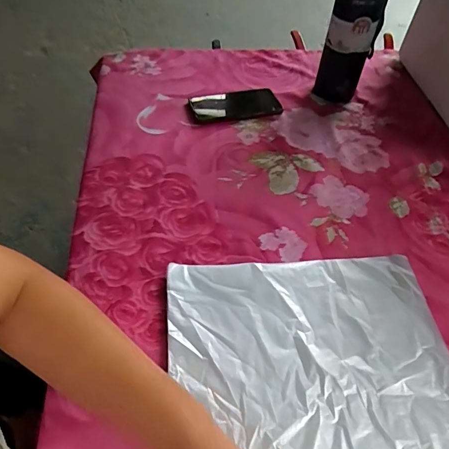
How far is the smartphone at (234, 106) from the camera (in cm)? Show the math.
Opposite edges: (189, 112), (279, 101)
True size across the view: about 16.9 cm
Apparent size = sqrt((279 - 189)^2 + (112 - 101)^2) = 91 px
Focal length: about 390 px
Distance from the camera = focal length * true size / apparent size = 390 * 16.9 / 91 = 72.4 cm
